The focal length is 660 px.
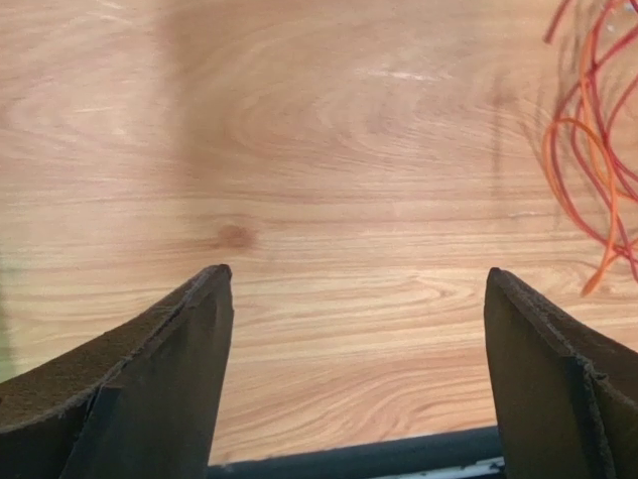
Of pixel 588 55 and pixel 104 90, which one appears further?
pixel 588 55

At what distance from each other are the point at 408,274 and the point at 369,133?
0.230 ft

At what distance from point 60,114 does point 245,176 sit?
2.87 inches

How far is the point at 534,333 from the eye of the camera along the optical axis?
105 mm

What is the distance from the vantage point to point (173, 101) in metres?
0.25

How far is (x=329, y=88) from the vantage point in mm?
261

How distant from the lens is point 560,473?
91 millimetres

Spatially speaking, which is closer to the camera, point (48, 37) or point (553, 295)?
point (48, 37)

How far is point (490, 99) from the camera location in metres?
0.28

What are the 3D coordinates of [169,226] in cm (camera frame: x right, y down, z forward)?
(-6.0, -0.6, 27.2)

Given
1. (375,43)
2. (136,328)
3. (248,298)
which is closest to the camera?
(136,328)

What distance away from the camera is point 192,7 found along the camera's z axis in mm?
241

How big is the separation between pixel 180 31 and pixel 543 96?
155 mm

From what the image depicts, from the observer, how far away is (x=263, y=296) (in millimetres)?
292

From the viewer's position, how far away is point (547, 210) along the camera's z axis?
30.1cm

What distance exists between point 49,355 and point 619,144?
26.9 cm

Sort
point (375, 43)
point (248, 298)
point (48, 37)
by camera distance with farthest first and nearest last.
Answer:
point (248, 298), point (375, 43), point (48, 37)

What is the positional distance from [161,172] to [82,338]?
80 millimetres

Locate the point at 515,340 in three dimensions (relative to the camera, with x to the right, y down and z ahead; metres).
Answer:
(0.036, 0.018, 0.118)

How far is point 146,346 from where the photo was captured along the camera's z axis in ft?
0.32

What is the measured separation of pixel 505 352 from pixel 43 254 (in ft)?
0.67

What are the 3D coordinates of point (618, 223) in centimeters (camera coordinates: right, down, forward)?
(14.7, -0.8, 31.1)
